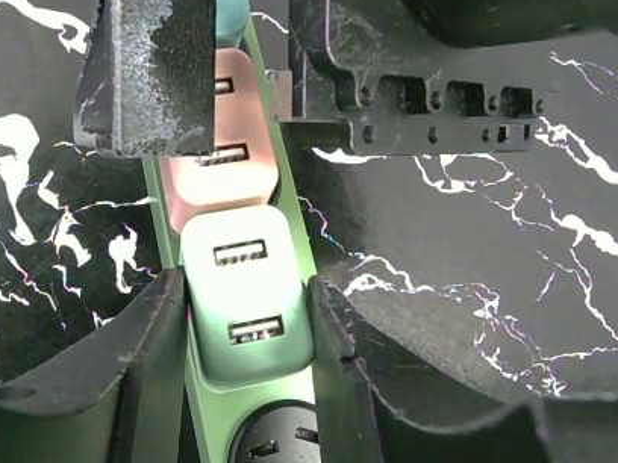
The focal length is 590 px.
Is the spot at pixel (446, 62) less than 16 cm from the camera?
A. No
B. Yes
B

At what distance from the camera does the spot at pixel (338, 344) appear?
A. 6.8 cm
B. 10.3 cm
B

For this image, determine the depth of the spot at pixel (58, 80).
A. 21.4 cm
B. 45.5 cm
A

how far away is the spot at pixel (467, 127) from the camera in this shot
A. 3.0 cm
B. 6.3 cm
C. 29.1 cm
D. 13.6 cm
D

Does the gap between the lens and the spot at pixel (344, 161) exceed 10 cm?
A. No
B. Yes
B

